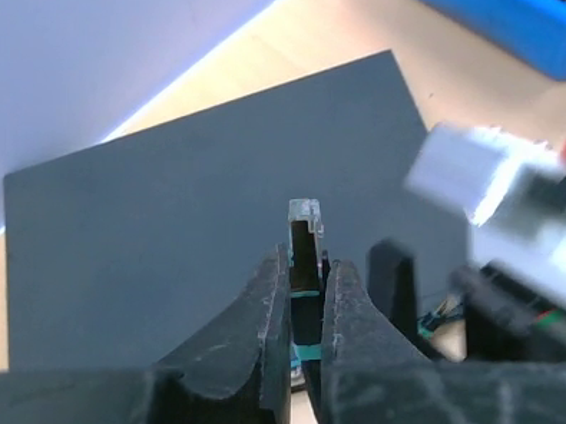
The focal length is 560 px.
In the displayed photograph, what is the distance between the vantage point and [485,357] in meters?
0.228

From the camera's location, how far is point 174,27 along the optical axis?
2.108ft

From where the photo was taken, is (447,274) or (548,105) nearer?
(447,274)

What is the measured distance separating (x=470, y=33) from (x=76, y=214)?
0.477 metres

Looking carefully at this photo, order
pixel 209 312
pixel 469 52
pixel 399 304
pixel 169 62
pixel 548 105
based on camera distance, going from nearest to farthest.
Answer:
pixel 399 304, pixel 209 312, pixel 548 105, pixel 469 52, pixel 169 62

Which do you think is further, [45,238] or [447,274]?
[45,238]

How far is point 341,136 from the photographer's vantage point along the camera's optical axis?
559 millimetres

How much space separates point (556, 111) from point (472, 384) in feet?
2.013

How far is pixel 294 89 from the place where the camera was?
0.596 m

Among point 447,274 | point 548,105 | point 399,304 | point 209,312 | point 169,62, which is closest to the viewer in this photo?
point 399,304

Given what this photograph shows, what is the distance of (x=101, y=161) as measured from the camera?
611 millimetres

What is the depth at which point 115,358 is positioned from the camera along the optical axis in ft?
1.690

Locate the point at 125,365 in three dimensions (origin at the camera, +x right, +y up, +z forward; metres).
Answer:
(-0.138, -0.136, 0.510)

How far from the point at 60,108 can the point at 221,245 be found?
23.7cm

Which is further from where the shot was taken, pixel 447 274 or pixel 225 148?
pixel 225 148

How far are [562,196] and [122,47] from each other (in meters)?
0.548

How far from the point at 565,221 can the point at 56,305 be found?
494 mm

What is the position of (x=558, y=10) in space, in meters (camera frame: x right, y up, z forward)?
(0.242, 0.178, 0.469)

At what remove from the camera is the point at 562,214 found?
16.5 centimetres

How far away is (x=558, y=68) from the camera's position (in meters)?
0.553

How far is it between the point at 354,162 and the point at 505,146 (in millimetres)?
382

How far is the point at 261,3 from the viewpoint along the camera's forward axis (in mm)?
707

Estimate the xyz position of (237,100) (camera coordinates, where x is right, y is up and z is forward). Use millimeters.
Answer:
(-48, 119, 606)
